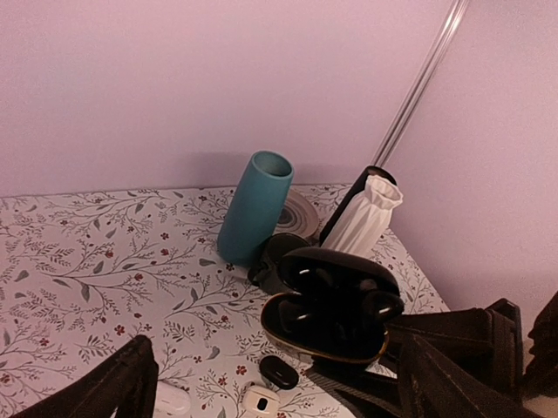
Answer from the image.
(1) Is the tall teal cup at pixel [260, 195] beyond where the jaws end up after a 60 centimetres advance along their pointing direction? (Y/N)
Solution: N
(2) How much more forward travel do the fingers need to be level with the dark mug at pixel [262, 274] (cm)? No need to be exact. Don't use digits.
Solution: thirty-four centimetres
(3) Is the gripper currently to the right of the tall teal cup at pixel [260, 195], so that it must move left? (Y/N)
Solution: Y
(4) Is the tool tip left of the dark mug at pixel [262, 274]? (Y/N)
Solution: N
